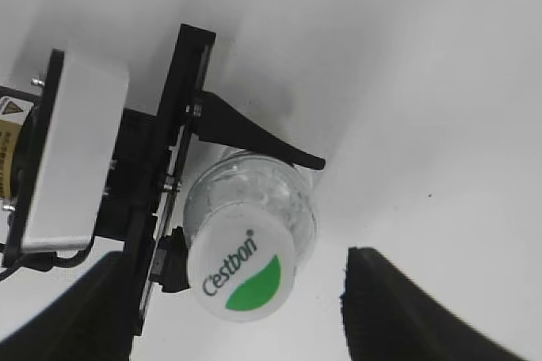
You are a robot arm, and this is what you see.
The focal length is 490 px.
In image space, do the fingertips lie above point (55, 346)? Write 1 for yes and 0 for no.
1
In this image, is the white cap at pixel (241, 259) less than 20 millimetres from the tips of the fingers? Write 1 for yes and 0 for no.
0
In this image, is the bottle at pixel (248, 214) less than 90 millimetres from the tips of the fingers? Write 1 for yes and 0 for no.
1
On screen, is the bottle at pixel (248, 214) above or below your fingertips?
above
